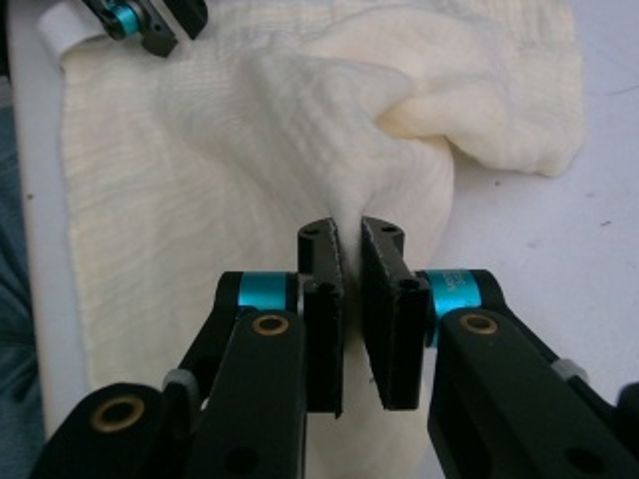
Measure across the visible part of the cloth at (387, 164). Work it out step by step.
Real span ≈ 23.5 cm
Opposite edges: (70, 209), (582, 137)
Span in pixels = √((582 - 70)² + (209 - 137)²) = 517 px
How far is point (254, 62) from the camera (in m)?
0.19
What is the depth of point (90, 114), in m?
0.23
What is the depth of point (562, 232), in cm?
17.3
